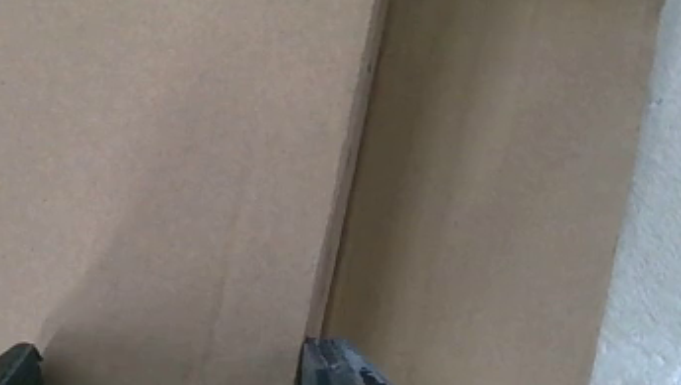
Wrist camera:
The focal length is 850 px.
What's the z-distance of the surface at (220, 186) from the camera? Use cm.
14.2

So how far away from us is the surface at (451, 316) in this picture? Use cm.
19.3

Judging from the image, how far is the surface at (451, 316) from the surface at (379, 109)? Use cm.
4.9

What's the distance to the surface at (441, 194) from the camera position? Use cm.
19.4

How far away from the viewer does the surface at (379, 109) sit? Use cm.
19.5

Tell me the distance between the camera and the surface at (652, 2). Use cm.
20.5

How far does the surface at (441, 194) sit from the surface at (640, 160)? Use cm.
5.0

